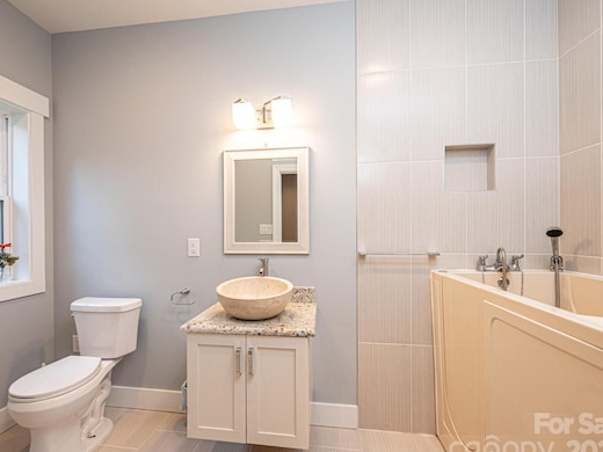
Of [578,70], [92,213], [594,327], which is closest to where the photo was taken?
[594,327]

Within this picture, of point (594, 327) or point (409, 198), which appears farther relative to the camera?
point (409, 198)

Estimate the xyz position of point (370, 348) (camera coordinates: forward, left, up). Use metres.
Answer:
(1.72, -0.41, -0.74)

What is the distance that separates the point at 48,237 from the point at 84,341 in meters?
0.81

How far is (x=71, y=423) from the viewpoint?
1.33m

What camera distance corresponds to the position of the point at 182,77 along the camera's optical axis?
6.14 ft

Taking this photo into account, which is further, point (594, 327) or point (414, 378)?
point (414, 378)

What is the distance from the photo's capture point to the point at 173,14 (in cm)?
183

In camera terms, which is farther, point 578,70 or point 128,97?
point 128,97

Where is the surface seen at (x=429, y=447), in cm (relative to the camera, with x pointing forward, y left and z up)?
(157, -70, -123)

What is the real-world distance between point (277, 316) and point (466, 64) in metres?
1.80

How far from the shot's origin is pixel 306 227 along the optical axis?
1763 mm

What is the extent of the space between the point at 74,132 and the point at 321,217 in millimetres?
1846

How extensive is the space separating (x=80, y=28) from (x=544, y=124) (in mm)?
3032

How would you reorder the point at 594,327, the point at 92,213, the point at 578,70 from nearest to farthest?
the point at 594,327
the point at 578,70
the point at 92,213

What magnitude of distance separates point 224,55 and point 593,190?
219cm

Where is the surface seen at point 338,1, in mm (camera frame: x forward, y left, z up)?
(1784, -212, 1367)

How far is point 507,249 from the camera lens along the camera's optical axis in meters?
1.71

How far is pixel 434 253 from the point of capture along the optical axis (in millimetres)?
1694

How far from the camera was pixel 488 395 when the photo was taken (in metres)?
1.17

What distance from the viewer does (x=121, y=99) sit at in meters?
1.90

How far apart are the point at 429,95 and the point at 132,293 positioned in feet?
7.51

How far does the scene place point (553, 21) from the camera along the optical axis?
172cm
